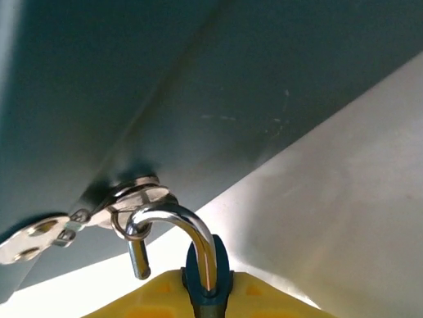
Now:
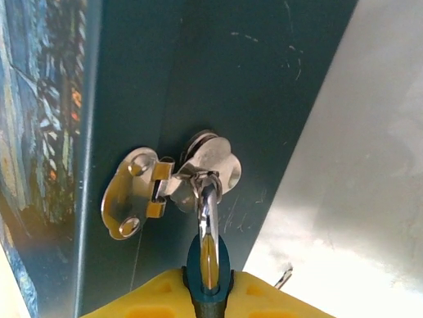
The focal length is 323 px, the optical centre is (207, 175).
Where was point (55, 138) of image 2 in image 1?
moved
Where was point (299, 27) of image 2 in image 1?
moved
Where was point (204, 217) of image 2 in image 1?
moved
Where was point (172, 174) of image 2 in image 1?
moved
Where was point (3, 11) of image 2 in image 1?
out of view
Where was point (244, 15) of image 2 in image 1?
moved
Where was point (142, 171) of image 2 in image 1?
moved
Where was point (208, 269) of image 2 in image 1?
moved
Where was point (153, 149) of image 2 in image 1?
moved
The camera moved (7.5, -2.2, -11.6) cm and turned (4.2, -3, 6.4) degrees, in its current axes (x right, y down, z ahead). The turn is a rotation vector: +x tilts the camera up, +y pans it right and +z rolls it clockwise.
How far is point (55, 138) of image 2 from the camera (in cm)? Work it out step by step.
Match in image 1: it moved, so can't triangulate
Depth by eye ≈ 7.2 cm
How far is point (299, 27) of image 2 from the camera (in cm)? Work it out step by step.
Match in image 1: it moved, so can't triangulate
Depth by eye ≈ 7.6 cm
